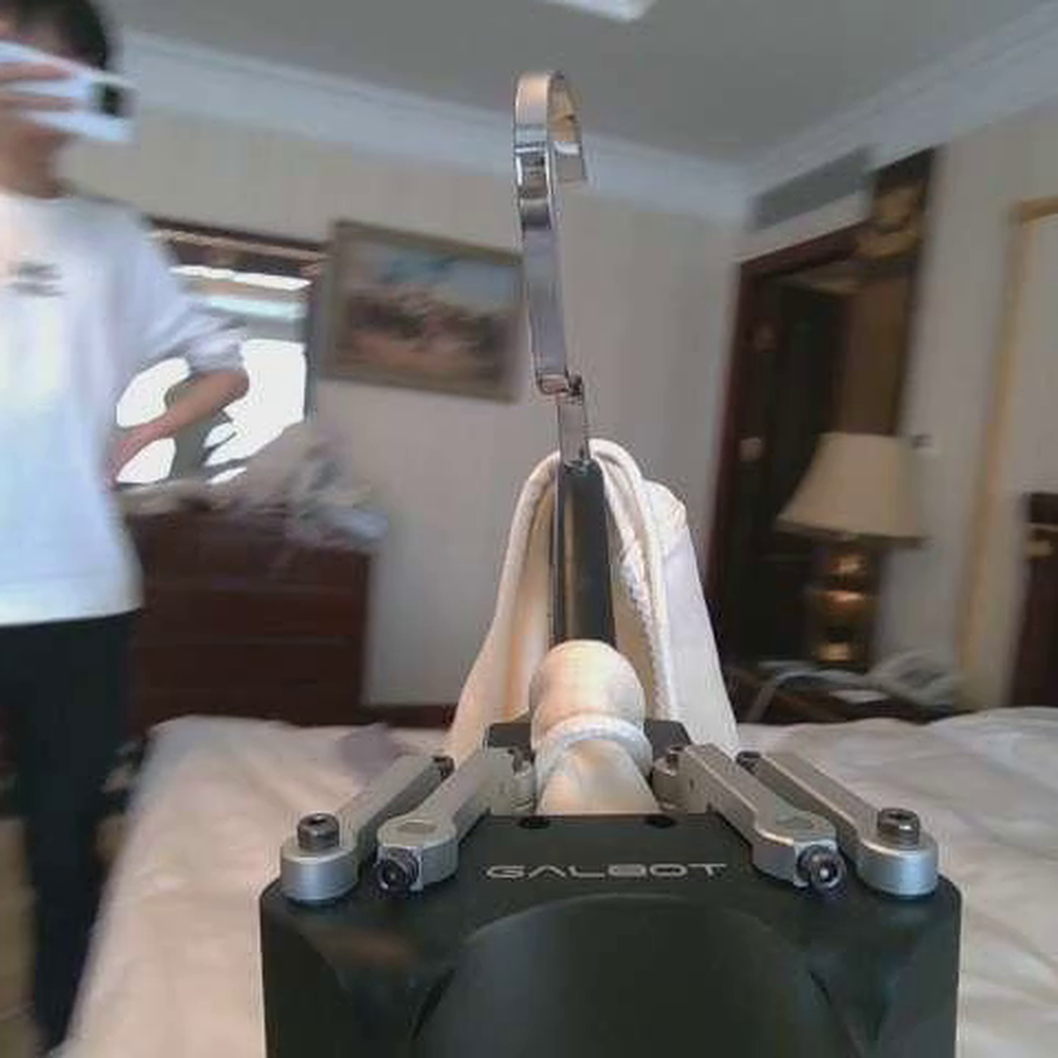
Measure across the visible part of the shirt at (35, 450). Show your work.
Physical span ≈ 59.0 cm
Edge pixels: (25, 196), (43, 621)
Span in pixels = sqrt((43 - 25)^2 + (621 - 196)^2) = 425 px
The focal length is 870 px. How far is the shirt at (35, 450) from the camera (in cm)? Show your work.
Distance from the camera = focal length * physical span / span in pixels = 870 * 59.0 / 425 = 120.8 cm
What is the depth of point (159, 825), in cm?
118.1
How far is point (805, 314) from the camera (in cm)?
372.4
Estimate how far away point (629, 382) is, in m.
3.761
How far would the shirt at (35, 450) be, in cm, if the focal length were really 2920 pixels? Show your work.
Distance from the camera = focal length * physical span / span in pixels = 2920 * 59.0 / 425 = 405.4 cm
